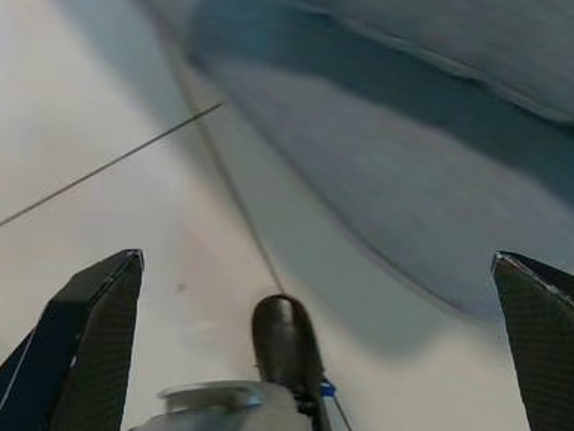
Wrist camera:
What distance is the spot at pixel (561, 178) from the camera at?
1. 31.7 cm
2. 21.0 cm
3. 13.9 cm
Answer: 1. 31.7 cm
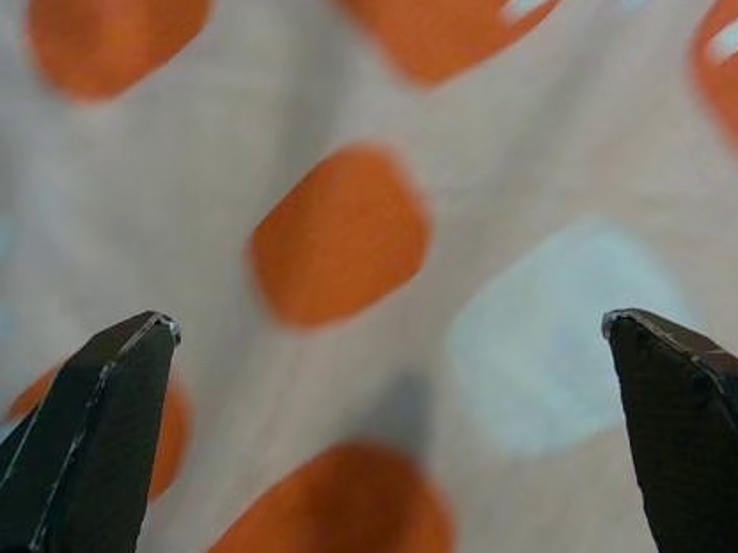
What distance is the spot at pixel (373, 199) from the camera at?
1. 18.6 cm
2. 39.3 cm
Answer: 1. 18.6 cm
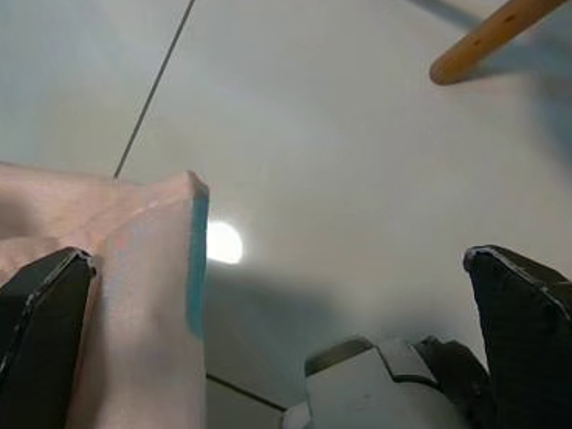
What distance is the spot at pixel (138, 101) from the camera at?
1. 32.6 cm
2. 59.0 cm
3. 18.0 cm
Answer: 2. 59.0 cm
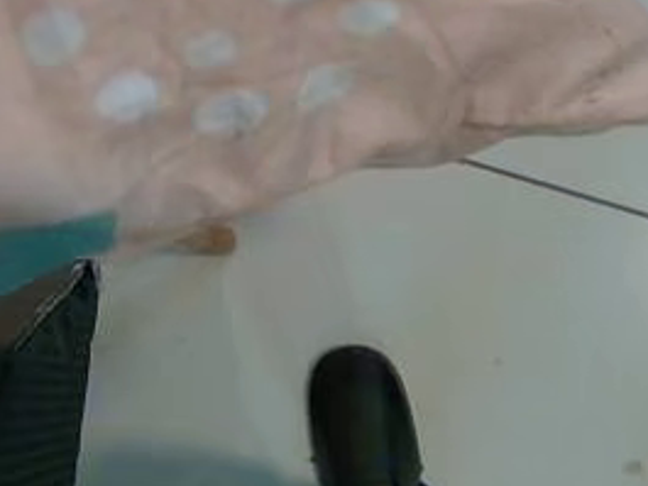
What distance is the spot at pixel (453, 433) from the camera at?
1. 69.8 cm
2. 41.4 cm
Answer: 1. 69.8 cm
